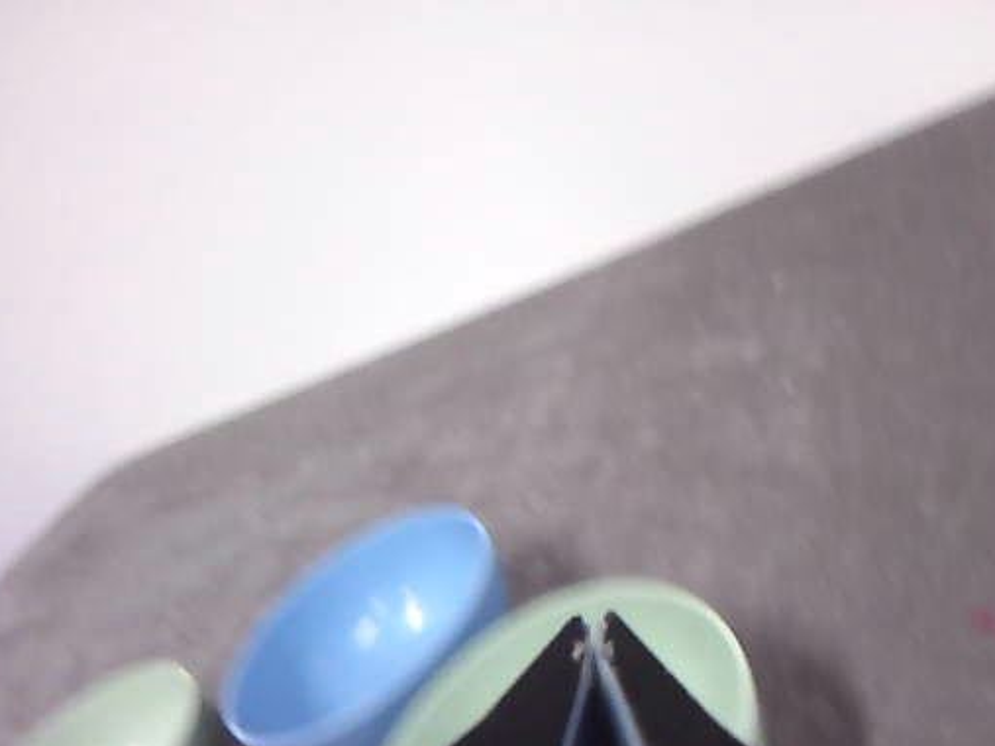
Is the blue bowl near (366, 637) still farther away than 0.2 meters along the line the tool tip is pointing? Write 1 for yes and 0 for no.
1

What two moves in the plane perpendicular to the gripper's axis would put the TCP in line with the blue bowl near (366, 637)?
left: 4.6 inches, then down: 6.9 inches

